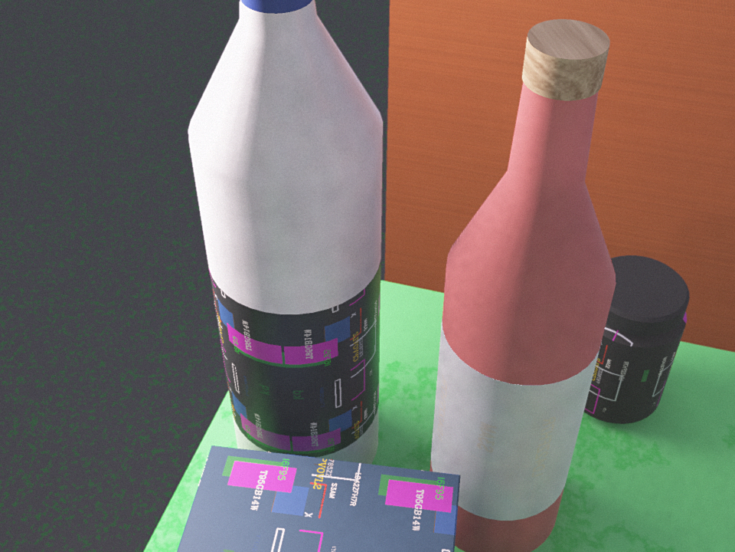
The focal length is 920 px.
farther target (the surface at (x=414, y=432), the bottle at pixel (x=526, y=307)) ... the surface at (x=414, y=432)
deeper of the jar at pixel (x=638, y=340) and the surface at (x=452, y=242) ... the surface at (x=452, y=242)
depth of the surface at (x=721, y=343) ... 1024 mm
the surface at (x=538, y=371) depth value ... 407 mm
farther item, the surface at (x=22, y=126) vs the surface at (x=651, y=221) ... the surface at (x=22, y=126)
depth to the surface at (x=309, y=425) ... 498 mm
